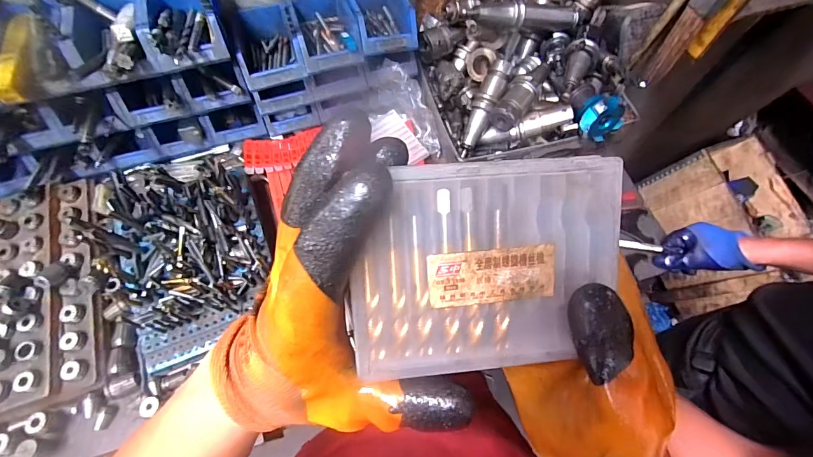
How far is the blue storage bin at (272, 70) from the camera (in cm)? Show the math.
Edges: (261, 5), (278, 85)
Physical span: about 14.5 cm
Span in the image = sqrt((278 - 261)^2 + (85 - 5)^2) = 82 px
Focal length: about 380 px
Distance = focal length * physical span / span in the image = 380 * 14.5 / 82 = 67.2 cm
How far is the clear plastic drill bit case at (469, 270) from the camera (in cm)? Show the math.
Edges: (350, 275), (618, 275)
Physical span: about 12.3 cm
Span in the image = 618 - 350 = 268 px
Distance = focal length * physical span / span in the image = 380 * 12.3 / 268 = 17.4 cm
